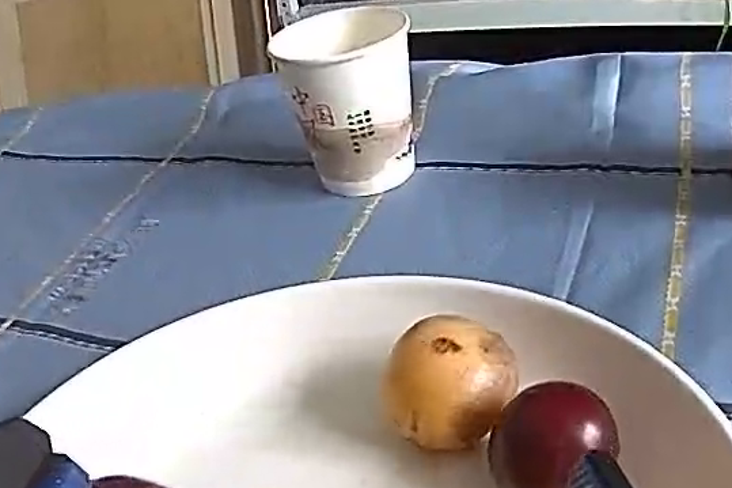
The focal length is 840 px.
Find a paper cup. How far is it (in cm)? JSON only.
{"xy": [345, 61], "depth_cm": 39.2}
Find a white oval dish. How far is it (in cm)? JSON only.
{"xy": [247, 405], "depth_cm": 30.9}
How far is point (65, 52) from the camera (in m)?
1.38
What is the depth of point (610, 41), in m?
1.23
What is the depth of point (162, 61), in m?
1.32
